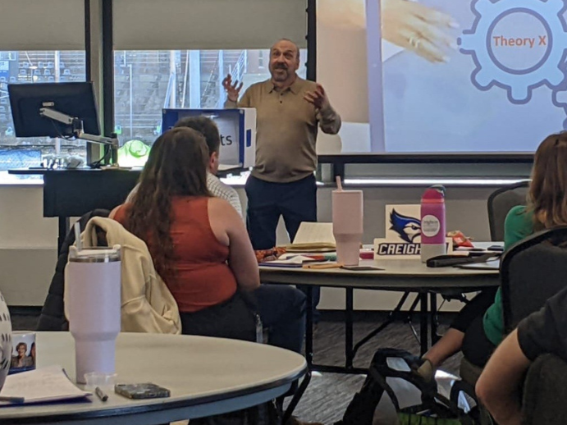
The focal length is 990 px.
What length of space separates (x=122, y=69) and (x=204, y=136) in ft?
9.66

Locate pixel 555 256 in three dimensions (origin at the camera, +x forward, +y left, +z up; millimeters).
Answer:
(2352, -652, -105)

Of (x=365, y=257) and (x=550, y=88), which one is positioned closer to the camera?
(x=365, y=257)

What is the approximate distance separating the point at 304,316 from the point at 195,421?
0.92 metres

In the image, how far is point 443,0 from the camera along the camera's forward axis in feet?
18.5

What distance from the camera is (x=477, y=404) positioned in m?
2.82

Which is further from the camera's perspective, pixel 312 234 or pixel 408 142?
pixel 408 142

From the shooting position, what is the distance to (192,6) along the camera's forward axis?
6400 mm

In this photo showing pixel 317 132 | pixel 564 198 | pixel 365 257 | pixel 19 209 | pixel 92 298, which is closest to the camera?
pixel 92 298

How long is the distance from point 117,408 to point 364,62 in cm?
449

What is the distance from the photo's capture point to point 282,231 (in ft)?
20.0

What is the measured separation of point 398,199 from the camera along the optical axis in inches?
234

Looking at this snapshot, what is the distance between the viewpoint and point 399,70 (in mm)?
5695

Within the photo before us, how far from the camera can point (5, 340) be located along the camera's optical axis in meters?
1.36

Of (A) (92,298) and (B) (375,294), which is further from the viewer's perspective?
(B) (375,294)

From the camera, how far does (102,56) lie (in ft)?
21.5

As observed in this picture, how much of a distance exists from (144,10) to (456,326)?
155 inches

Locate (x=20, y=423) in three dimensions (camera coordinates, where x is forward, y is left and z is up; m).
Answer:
(1.41, 0.37, -0.30)

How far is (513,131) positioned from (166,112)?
1.96 meters

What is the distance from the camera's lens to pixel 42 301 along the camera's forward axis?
651 cm

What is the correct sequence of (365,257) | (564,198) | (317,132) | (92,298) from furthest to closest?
(317,132) → (365,257) → (564,198) → (92,298)

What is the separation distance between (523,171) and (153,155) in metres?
3.21

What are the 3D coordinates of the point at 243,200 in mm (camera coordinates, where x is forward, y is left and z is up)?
(6393, 258, 76)
